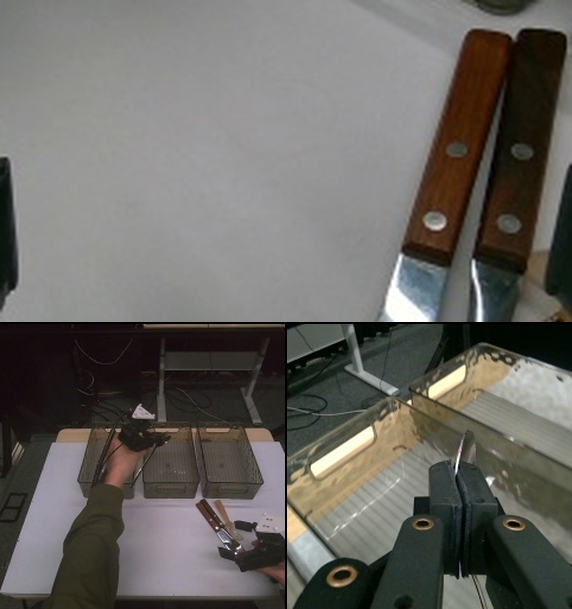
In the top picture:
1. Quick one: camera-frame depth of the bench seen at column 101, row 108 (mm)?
approximately 212 mm
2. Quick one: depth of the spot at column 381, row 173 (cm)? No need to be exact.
approximately 18 cm
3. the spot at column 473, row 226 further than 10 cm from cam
yep
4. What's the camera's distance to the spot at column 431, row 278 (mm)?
approximately 153 mm
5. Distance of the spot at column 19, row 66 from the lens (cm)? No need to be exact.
approximately 23 cm
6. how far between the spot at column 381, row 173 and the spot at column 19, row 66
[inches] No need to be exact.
approximately 6 in
